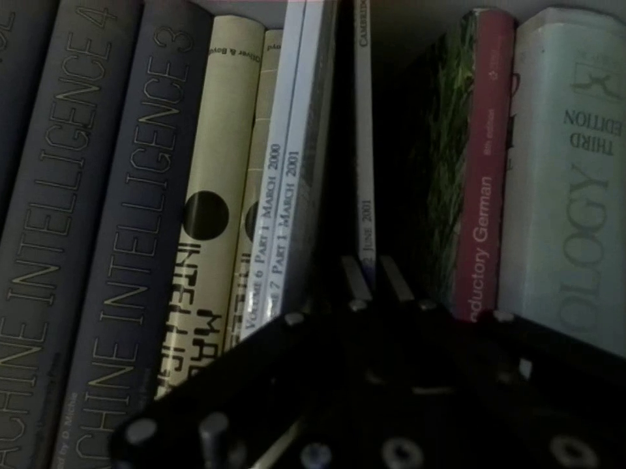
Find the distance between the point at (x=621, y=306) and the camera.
approximately 17.0 cm

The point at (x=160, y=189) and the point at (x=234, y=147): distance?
approximately 4.1 cm

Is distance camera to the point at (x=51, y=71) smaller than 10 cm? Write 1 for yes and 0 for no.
0

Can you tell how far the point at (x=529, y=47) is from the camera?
approximately 18.2 cm

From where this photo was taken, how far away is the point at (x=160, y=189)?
approximately 20.4 cm

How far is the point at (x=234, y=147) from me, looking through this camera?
approximately 21.4 cm

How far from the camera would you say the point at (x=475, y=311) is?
approximately 17.1 cm

